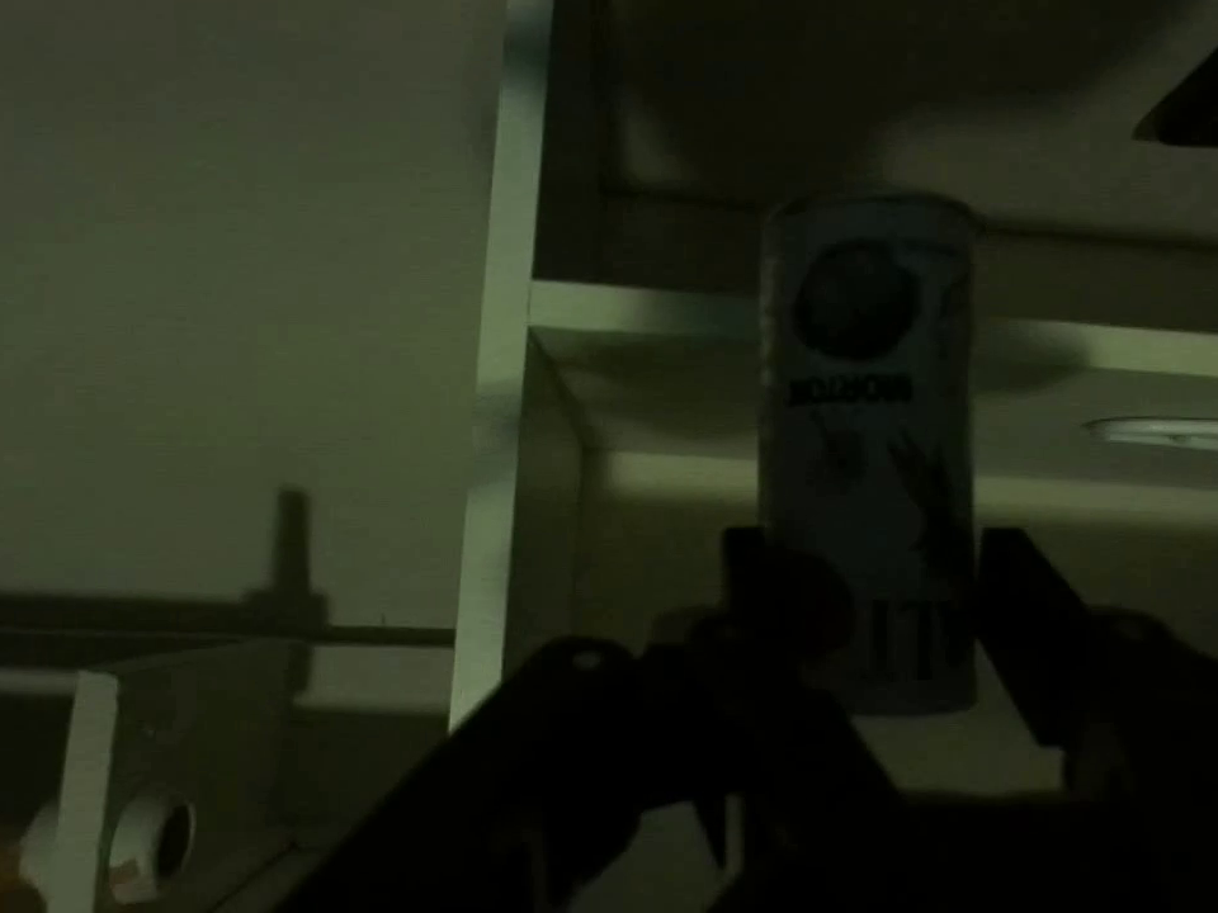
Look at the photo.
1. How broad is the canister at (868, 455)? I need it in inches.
Approximately 1.5 in.
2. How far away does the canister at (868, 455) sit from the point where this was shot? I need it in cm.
Somewhere near 15.6 cm.
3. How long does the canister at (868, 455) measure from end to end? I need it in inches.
Somewhere around 3.4 in.
